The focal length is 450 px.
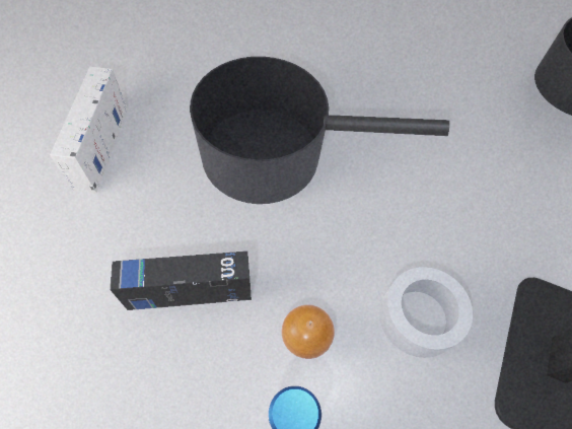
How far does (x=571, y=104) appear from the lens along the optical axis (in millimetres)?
817

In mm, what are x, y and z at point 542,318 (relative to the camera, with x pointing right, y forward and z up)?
(357, 624, -146)

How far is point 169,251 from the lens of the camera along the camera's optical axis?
66.4cm

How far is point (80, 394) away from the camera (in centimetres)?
56.0

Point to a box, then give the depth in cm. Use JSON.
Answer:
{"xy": [90, 131], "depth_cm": 66.6}

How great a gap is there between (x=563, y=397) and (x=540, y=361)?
0.159 ft

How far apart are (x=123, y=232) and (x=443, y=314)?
0.480 metres

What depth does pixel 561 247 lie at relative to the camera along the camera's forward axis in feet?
2.275

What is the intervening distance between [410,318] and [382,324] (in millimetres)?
43

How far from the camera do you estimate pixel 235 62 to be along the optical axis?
70.4 centimetres

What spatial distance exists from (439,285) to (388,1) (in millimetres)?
654

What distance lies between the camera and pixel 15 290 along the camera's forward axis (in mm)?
624

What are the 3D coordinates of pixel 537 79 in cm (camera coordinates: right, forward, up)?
(47.5, 86.5, 25.4)

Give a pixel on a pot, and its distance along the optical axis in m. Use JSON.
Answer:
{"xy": [273, 126], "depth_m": 0.785}

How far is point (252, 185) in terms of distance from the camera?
2.172ft

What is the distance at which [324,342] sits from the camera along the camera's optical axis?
0.553m
